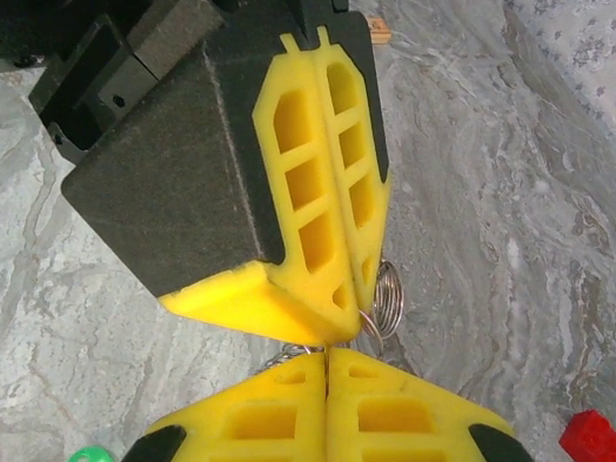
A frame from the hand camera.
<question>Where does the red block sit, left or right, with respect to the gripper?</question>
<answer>right</answer>
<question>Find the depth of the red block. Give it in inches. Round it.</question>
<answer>approx. 12 inches</answer>
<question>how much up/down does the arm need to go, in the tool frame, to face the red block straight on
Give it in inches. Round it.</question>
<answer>down by 8 inches</answer>
